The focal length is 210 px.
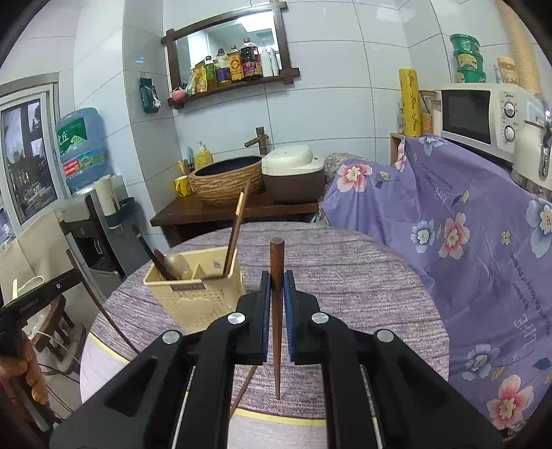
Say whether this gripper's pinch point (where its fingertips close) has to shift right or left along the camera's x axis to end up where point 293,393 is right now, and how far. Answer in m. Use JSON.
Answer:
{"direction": "right", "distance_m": 0.023}

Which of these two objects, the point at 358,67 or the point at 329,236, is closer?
the point at 329,236

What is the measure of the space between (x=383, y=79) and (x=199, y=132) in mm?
1142

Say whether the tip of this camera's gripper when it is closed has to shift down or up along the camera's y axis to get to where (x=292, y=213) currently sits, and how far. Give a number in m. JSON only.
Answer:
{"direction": "up", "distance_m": 0.074}

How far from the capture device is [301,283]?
17.13 inches

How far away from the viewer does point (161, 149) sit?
1.017 metres

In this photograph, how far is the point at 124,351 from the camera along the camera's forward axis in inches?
11.62

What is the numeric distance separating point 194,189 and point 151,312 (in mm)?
632

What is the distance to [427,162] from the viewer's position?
27.46 inches

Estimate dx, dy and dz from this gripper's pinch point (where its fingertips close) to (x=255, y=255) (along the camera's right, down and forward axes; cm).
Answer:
(-5.6, 4.9, 41.8)

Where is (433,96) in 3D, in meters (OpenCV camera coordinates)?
(0.754, -0.608, 0.670)

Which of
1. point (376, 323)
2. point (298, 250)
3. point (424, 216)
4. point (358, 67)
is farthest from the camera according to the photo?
point (358, 67)

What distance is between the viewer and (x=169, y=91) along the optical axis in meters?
1.019

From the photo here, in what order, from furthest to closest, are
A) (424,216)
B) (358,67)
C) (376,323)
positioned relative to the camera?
1. (358,67)
2. (424,216)
3. (376,323)

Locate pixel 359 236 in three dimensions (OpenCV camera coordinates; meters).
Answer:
(0.218, 0.036, 0.527)

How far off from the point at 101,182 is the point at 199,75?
2.479 feet

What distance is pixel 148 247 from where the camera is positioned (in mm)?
295

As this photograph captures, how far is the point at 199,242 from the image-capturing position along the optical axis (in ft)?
2.108

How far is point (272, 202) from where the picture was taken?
2.788ft

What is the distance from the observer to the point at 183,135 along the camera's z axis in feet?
3.824

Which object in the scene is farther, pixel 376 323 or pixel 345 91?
pixel 345 91

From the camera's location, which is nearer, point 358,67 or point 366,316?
point 366,316

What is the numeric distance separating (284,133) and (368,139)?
0.492 m

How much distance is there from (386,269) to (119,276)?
1.141 metres

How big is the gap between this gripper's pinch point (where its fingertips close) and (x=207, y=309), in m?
0.210

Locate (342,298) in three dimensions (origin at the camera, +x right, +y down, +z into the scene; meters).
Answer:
(0.128, 0.145, 0.377)

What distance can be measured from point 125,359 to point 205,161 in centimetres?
110.3
